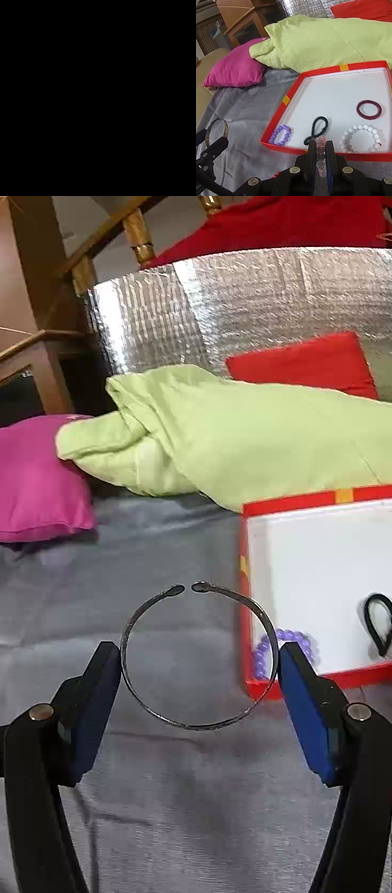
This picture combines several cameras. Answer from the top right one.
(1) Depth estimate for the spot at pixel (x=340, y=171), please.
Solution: About 7.4 cm
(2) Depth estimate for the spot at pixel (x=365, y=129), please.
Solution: About 19.6 cm
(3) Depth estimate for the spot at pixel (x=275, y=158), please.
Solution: About 25.3 cm
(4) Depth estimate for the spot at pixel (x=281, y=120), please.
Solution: About 33.8 cm
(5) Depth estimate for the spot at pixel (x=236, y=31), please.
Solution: About 97.8 cm
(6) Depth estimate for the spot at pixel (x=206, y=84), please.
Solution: About 65.2 cm
